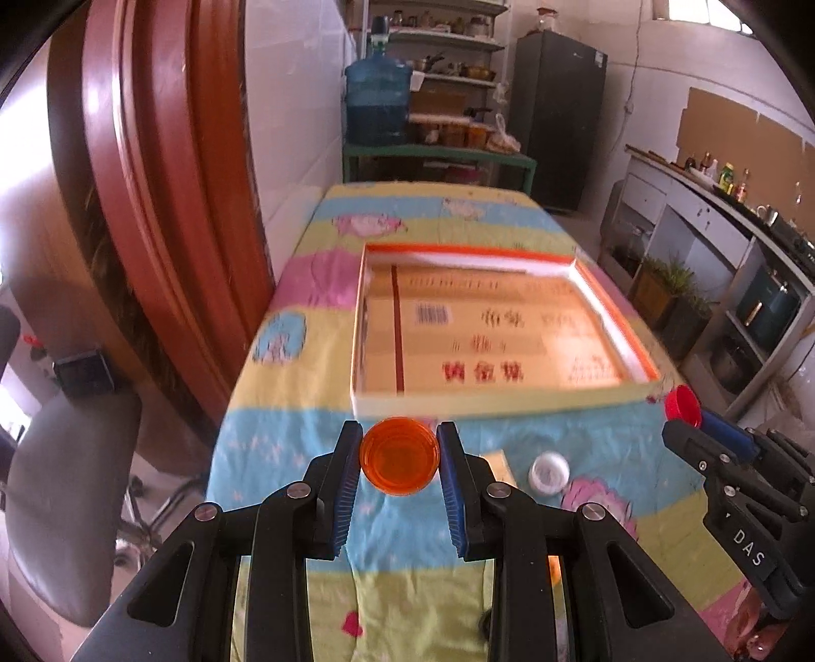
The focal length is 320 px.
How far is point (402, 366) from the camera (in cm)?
27.5
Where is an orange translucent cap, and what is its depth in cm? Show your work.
Location: (397, 451)
Edge pixels: (371, 427), (427, 483)
Span in pixels = sqrt((427 - 371)**2 + (483 - 427)**2) = 79 px
Physical span ~ 3.1 cm
Depth = focal length * physical span / span in pixels = 320 * 3.1 / 79 = 12.6 cm
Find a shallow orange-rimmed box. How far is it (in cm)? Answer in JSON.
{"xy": [459, 329], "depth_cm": 30.7}
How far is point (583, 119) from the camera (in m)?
1.546
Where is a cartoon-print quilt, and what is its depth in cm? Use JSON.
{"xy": [397, 598], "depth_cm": 14.9}
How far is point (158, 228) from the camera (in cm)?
20.0
